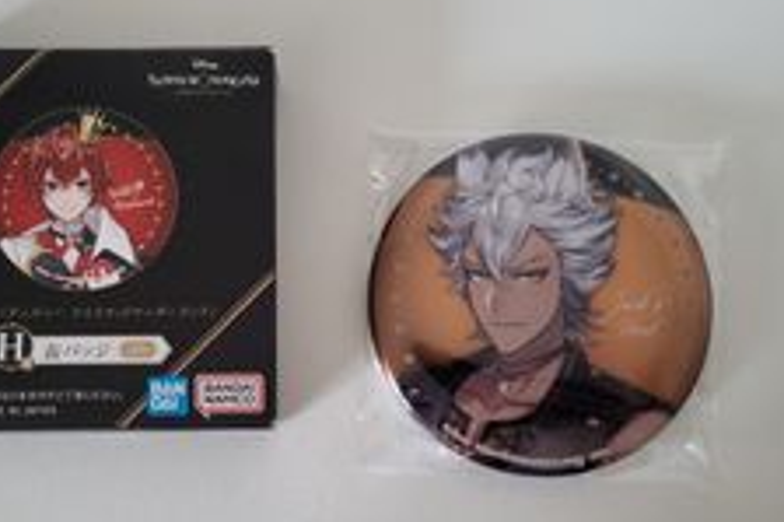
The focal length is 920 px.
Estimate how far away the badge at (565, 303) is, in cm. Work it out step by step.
Endpoints: (367, 303), (714, 303)
Physical span ≈ 7.6 cm
Span in the image = 714 − 367 = 347 px
Depth = focal length × physical span ÷ span in the image = 920 × 7.6 ÷ 347 = 20.1 cm
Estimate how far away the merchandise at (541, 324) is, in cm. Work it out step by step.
Endpoints: (367, 303), (714, 303)
Physical span ≈ 7.6 cm
Span in the image = 714 − 367 = 347 px
Depth = focal length × physical span ÷ span in the image = 920 × 7.6 ÷ 347 = 20.1 cm
